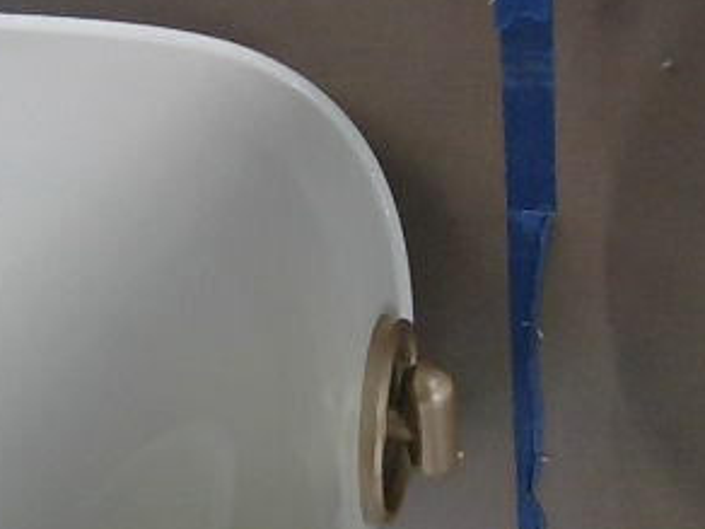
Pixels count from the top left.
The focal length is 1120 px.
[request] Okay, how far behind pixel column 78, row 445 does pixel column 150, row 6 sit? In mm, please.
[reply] 104 mm.
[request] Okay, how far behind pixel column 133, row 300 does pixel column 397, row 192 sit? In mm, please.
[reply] 92 mm.
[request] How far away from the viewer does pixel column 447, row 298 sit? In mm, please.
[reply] 246 mm.
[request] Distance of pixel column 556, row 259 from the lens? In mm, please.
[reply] 235 mm.
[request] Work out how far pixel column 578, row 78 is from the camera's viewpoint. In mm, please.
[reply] 217 mm.
